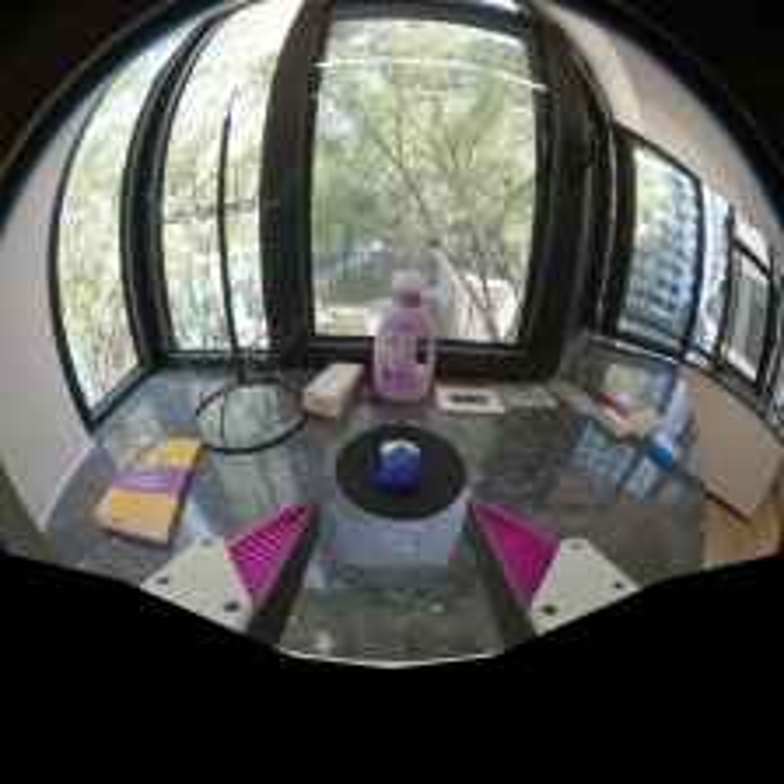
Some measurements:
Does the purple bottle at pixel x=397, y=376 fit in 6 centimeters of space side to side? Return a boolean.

False

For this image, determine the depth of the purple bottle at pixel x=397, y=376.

64.1 centimeters

